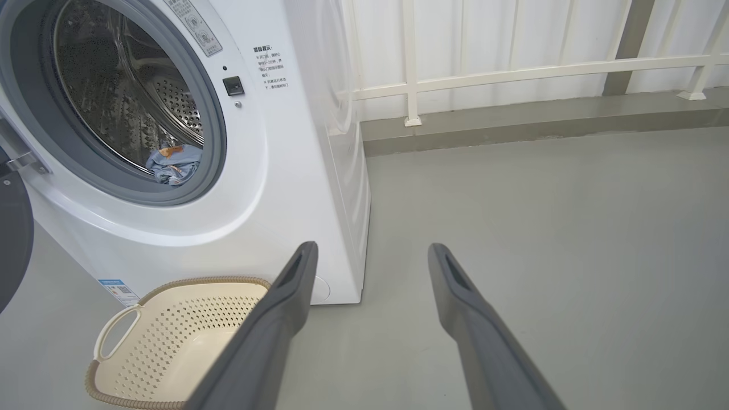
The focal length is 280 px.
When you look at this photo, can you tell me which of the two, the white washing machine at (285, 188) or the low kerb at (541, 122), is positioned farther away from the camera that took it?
the low kerb
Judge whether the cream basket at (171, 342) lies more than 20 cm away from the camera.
yes
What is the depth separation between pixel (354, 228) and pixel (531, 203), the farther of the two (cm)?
19.9 cm
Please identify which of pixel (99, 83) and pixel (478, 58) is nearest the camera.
pixel (99, 83)
